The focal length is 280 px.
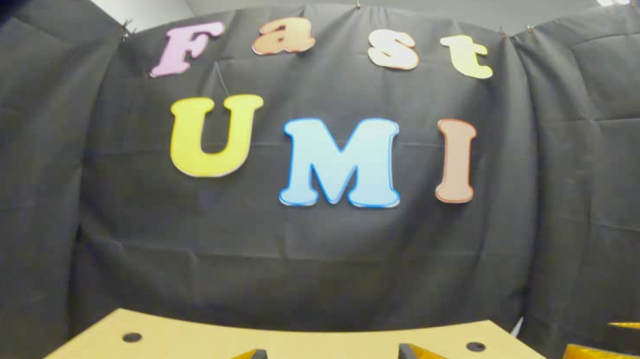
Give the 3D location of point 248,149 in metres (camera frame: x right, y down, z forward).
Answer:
(-0.226, -0.115, 0.866)

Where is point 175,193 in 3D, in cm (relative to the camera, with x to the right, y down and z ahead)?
(-49.4, 3.7, 86.3)

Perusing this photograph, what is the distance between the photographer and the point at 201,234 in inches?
32.62

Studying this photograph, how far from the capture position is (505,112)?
2.667 ft

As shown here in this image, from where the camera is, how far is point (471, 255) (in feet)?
2.47

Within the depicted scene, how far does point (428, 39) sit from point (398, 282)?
0.99m

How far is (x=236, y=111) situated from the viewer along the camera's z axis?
2.912 ft

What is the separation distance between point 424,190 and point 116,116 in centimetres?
125.5

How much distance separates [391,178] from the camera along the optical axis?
31.52 inches

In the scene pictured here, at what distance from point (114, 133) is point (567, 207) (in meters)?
1.67

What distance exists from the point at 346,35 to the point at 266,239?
85.7 cm

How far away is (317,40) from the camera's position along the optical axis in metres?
0.91

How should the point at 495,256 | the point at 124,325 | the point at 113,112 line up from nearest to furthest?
the point at 124,325, the point at 495,256, the point at 113,112

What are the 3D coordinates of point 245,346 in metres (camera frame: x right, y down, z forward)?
(-0.190, 0.455, 0.548)

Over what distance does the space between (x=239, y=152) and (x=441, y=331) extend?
2.854 feet

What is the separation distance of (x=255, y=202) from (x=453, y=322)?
786 millimetres

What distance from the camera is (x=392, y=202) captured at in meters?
0.79

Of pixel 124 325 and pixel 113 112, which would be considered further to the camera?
pixel 113 112

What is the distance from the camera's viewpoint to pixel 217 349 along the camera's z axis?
1.724 ft

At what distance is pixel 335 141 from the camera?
0.84 m

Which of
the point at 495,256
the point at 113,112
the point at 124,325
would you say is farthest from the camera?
the point at 113,112

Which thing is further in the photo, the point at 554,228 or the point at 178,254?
the point at 178,254

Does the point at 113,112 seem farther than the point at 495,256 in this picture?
Yes
